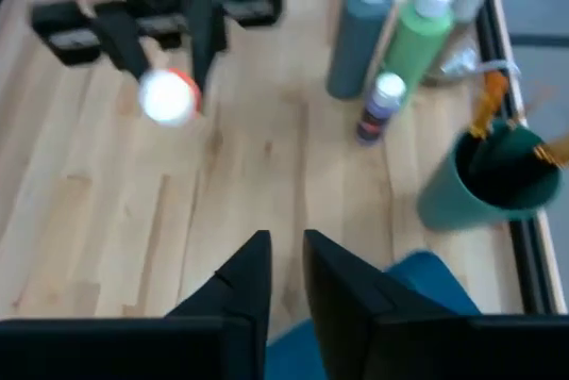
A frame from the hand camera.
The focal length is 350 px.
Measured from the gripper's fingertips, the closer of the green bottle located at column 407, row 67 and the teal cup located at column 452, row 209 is the teal cup.
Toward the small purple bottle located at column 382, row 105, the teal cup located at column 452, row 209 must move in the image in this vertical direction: up.
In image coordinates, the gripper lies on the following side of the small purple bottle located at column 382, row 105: left.
